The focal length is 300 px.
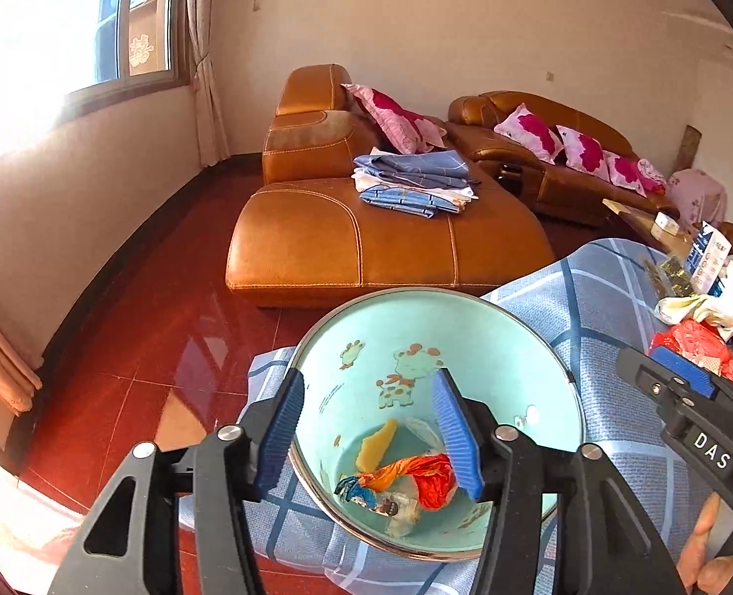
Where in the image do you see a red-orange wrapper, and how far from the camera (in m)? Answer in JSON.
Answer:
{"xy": [416, 477], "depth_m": 0.289}

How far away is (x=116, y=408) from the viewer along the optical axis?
0.689 metres

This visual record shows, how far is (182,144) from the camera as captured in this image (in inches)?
66.37

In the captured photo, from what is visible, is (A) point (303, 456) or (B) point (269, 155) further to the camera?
(B) point (269, 155)

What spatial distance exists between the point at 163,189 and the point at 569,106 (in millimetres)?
3425

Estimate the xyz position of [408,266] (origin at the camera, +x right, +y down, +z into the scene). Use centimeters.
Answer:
(10.8, -8.0, 77.0)

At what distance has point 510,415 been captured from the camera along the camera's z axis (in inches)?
10.41

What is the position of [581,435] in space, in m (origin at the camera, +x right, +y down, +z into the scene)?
(0.154, 0.098, 0.161)

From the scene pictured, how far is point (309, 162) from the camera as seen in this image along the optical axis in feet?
3.281

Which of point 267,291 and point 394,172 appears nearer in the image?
point 267,291

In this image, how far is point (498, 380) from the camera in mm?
278

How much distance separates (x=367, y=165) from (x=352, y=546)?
0.936 m

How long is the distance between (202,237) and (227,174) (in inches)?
40.58

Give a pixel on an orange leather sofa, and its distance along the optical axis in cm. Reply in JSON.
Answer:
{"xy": [367, 243], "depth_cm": 78.5}

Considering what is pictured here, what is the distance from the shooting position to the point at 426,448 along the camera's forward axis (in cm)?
34.2

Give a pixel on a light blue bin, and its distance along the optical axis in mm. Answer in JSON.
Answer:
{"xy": [466, 331], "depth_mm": 280}

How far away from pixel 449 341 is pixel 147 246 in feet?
5.799

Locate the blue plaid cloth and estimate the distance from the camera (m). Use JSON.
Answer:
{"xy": [609, 292], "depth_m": 0.261}

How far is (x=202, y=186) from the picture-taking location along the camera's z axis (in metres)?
1.986

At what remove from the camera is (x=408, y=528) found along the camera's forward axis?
0.850 feet
